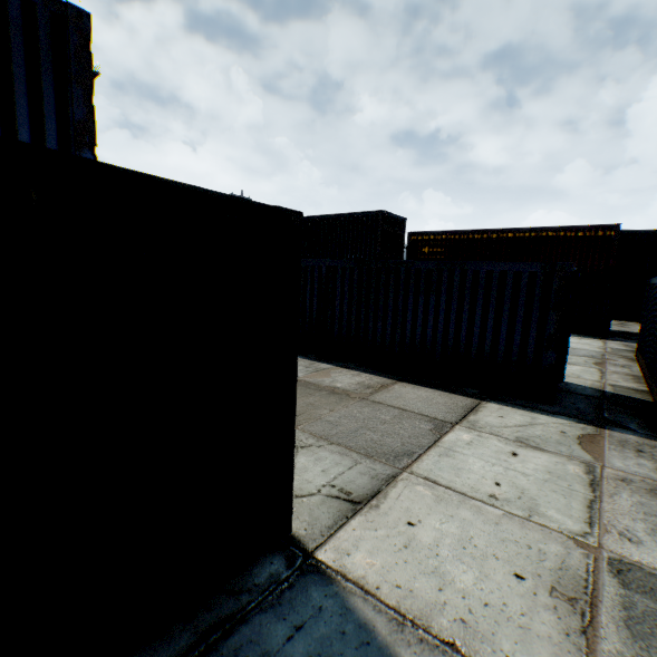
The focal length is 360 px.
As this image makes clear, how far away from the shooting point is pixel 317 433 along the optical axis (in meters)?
5.70

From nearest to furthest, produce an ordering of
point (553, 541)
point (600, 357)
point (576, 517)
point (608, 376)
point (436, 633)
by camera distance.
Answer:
1. point (436, 633)
2. point (553, 541)
3. point (576, 517)
4. point (608, 376)
5. point (600, 357)

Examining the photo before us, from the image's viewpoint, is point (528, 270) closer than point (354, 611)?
No

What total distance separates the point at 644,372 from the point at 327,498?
1164 cm

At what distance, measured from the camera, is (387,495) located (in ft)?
13.5

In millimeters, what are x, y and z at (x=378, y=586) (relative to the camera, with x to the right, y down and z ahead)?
(414, 2109, 2889)

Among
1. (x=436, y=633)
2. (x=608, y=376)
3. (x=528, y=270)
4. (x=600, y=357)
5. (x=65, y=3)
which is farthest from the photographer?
(x=600, y=357)

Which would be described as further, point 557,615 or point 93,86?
point 93,86

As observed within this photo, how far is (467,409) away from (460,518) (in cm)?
357

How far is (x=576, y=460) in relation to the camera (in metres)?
5.13

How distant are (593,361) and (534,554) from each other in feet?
38.3

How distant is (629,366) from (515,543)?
1188 cm

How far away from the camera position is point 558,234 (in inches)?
795

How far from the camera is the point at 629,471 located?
4.87 meters

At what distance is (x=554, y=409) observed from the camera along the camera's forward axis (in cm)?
723

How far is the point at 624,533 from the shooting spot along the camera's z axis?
3.60 metres

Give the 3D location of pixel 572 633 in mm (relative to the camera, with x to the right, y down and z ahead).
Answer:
(1787, 2224, 2535)

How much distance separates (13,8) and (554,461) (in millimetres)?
9386

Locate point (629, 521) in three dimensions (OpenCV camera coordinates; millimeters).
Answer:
(3302, 2113, 3797)

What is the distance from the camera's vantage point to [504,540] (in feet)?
11.3

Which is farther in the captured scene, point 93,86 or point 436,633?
point 93,86

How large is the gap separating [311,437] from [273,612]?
9.62 feet

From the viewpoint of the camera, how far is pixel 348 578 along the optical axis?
296 centimetres
